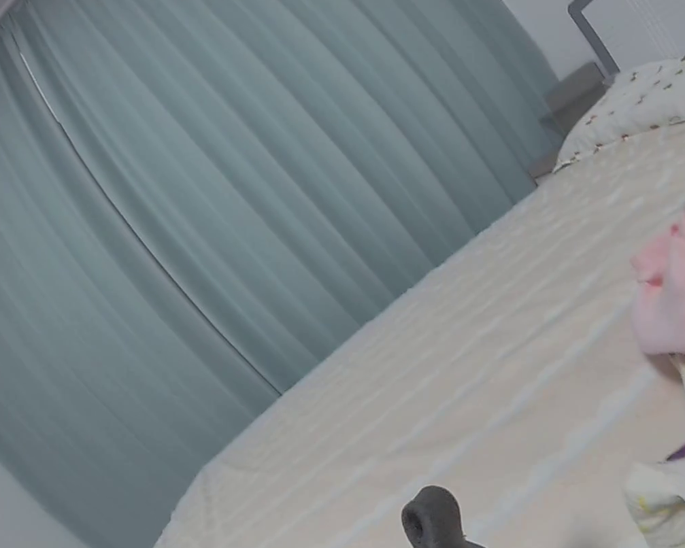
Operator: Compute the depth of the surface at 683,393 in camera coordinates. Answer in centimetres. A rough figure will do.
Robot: 12 cm from the camera.
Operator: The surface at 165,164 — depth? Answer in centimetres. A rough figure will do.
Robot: 136 cm.
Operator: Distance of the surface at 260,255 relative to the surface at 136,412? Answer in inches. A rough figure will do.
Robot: They're about 35 in apart.
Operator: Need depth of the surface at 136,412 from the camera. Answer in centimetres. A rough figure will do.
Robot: Approximately 144 cm.
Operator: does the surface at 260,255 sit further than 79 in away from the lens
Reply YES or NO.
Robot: NO.
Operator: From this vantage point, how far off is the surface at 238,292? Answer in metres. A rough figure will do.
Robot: Its depth is about 1.38 m.
